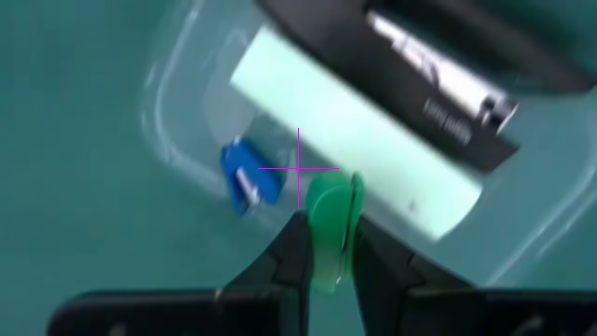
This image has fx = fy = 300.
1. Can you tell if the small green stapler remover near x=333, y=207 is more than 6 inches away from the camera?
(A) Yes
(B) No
(B)
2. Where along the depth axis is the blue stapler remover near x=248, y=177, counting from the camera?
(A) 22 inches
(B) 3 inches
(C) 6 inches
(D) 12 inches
(C)
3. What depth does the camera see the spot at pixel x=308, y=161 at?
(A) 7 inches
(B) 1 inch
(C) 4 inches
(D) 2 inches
(A)
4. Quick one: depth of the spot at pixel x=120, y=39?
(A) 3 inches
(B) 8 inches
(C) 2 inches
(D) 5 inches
(D)
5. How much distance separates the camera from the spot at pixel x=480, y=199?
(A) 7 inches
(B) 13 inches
(A)
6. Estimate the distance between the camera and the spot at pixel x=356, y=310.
7 inches
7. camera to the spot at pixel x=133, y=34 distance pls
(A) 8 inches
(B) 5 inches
(B)
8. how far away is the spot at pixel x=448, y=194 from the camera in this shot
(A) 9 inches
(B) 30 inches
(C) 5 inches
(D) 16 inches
(C)
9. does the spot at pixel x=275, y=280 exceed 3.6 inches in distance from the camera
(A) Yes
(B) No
(B)
